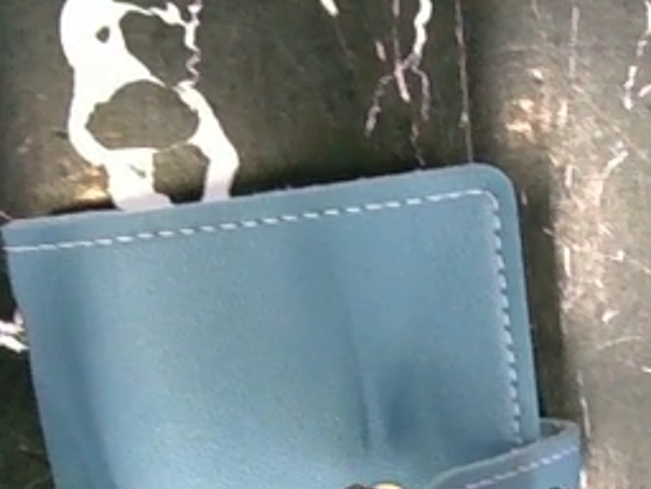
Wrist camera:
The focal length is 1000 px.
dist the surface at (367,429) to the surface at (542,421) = 3.2 centimeters
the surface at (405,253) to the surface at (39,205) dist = 6.3 centimeters
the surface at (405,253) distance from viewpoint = 15.2 centimeters
